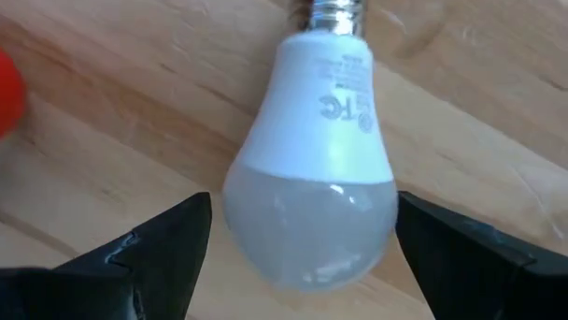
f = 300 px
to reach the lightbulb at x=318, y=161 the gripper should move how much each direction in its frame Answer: Move 0.2 centimeters right, 2.3 centimeters up and 1.6 centimeters back.
